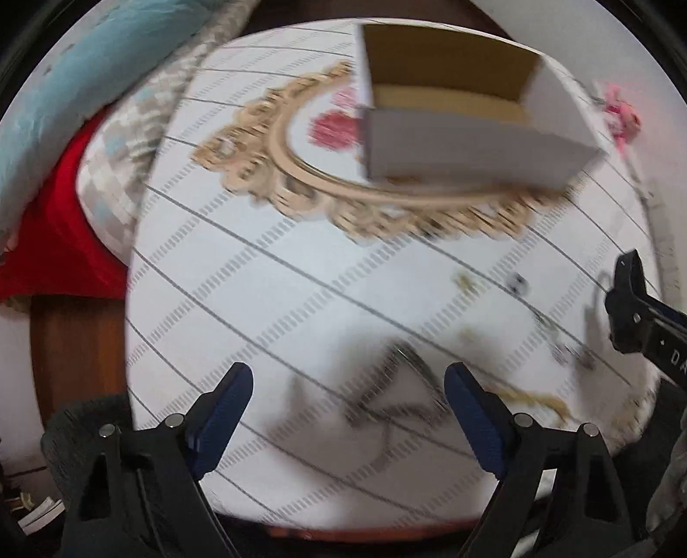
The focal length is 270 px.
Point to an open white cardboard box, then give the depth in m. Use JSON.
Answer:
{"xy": [467, 108], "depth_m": 0.204}

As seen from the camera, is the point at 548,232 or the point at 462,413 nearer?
the point at 462,413

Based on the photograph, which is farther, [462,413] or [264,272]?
[264,272]

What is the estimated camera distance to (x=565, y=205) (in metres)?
0.183

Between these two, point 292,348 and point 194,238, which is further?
point 194,238

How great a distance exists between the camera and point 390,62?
185mm

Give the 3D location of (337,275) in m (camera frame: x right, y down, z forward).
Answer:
(-0.004, -0.002, 0.187)

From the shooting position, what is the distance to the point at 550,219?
0.182m

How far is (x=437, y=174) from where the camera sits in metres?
0.195

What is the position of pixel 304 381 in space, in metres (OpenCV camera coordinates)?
(-0.028, 0.071, 0.175)

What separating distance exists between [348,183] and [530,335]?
0.186 metres

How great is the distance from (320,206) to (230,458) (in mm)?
215

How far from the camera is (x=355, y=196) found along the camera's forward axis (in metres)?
0.196

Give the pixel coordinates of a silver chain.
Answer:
(388, 399)

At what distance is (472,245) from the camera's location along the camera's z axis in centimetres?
18.3

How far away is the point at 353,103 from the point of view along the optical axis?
0.215m

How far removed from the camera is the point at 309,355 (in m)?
0.178

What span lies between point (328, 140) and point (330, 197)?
58 mm

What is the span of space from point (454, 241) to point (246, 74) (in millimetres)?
304
